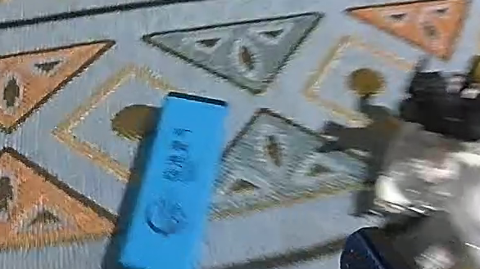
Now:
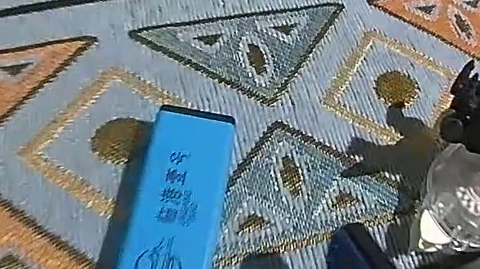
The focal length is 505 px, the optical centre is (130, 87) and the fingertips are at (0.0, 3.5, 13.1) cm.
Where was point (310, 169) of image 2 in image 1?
[290, 145]
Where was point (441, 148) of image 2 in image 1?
[401, 128]
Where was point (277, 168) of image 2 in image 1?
[263, 144]
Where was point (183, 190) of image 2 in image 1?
[185, 156]
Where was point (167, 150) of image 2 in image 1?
[172, 126]
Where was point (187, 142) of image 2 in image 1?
[188, 120]
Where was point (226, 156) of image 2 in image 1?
[220, 132]
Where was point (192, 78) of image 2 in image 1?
[193, 73]
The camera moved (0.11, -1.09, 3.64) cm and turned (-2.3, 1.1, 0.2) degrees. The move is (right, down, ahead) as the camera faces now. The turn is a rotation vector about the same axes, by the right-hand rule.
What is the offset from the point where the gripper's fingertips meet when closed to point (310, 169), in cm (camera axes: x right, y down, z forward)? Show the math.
In image 1: (290, 145)
Lens distortion: significant, but it mostly cancels in the depth
Corrected for the turn = (290, 145) rotated by (2.3, -1.1, -0.2) degrees = (279, 124)
Shift in y = 124 − 169 = -45 px
Pixels from centre = 124 − 87 = 37 px
Depth = (focal length × move down − pixels from centre × move ahead) ÷ shift = (505 × (-1.09) − 37 × 3.64) ÷ (-45) = (-550.45 − 134.68) ÷ (-45) = -685.13 ÷ (-45) = 15.2 cm
Right of the camera ≈ 5.7 cm
Down from the camera ≈ 2.6 cm
From the fingertips = (right, down, depth) − fingertips = (5.7, 2.6, 15.2) − (0.0, 3.5, 13.1) = (5.7, -0.9, 2.1) cm
Between the fingers? no
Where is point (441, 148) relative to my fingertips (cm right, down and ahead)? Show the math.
In image 1: (401, 128)
Lens distortion: too large to triangulate
Depth ≈ 14.7 cm
Right of the camera ≈ 10.5 cm
Down from the camera ≈ 2.1 cm
From the fingertips = (right, down, depth) − fingertips = (10.5, 2.1, 14.7) − (0.0, 3.5, 13.1) = (10.5, -1.4, 1.6) cm
Between the fingers? no
